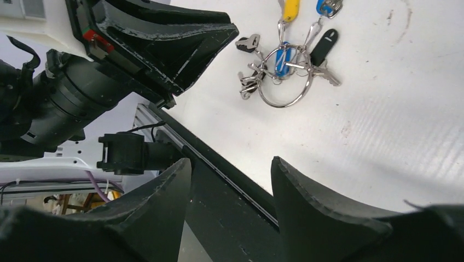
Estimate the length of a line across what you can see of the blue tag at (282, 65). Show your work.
Actual size ≈ 3.7 cm
Edge pixels: (281, 76), (284, 49)
Size in the image = sqrt((284 - 281)^2 + (76 - 49)^2) = 27 px
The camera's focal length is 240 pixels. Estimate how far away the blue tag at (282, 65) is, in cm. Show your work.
Depth = focal length * actual size / size in the image = 240 * 3.7 / 27 = 32.9 cm
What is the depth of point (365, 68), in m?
0.241
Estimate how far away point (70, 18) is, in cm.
15.8
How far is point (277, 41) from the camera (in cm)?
33.7
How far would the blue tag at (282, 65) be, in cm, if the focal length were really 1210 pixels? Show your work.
Depth = focal length * actual size / size in the image = 1210 * 3.7 / 27 = 165.8 cm
